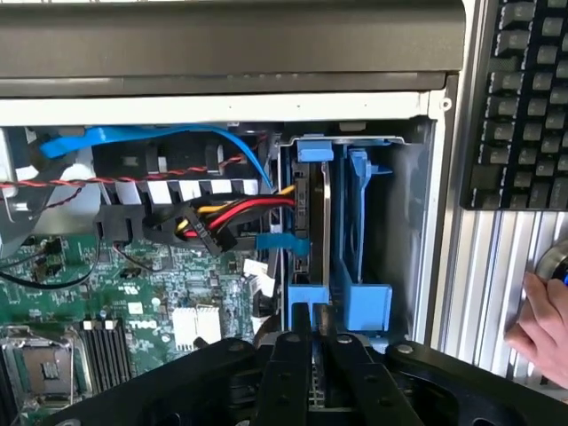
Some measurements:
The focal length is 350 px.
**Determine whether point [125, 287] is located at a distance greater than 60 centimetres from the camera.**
No.

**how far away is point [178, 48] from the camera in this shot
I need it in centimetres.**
About 13.9 centimetres.

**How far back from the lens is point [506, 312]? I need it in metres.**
About 0.366 metres.

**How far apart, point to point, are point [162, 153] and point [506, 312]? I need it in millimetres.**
About 373 millimetres.

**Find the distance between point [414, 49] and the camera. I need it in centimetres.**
About 14.0 centimetres.

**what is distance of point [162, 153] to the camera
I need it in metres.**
About 0.214 metres.

